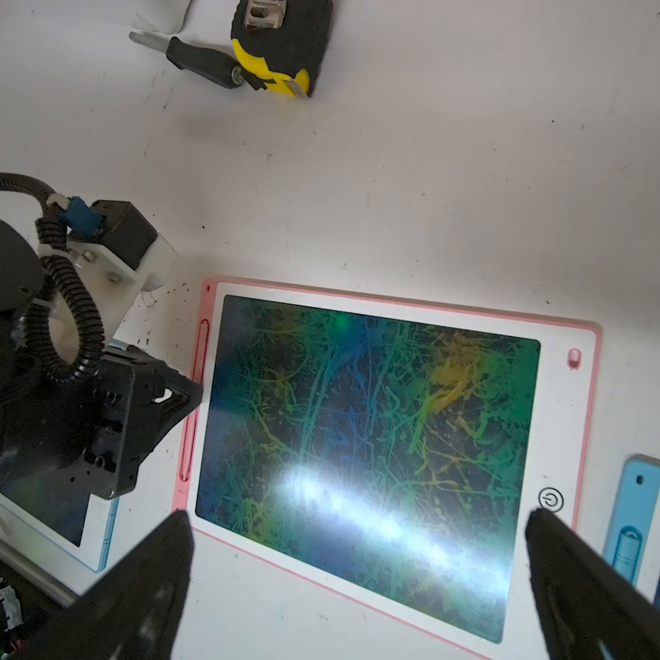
distance camera the tablet seen at (388,424)

24.5 centimeters, roughly.

What's the real length of the tablet seen at (388,424), longest dimension?

About 27.8 centimeters, I think.

